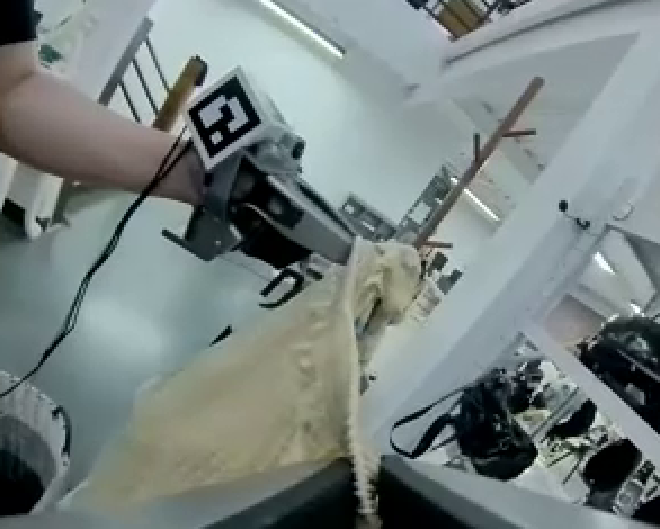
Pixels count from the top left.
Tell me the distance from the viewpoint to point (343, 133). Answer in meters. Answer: approximately 4.18 metres
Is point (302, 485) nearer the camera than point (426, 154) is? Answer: yep
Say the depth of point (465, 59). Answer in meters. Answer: approximately 2.51 metres
